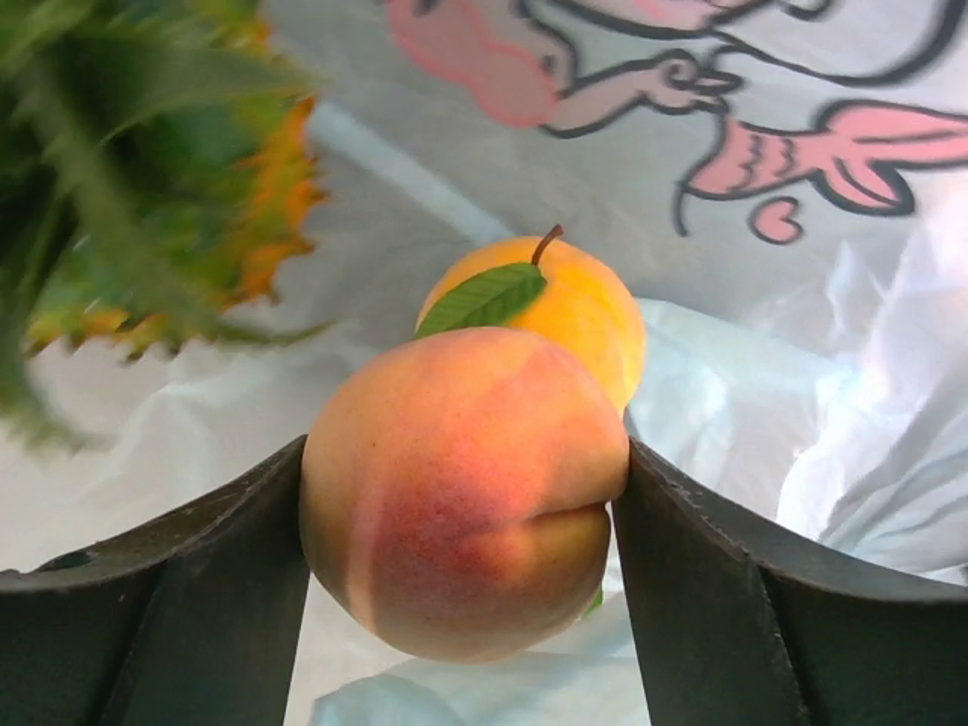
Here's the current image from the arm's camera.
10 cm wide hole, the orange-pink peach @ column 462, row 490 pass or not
yes

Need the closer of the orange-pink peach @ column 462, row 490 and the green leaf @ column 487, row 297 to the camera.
orange-pink peach

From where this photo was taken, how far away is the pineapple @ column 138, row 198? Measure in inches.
4.4

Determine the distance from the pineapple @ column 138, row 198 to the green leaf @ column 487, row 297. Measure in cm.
8.5

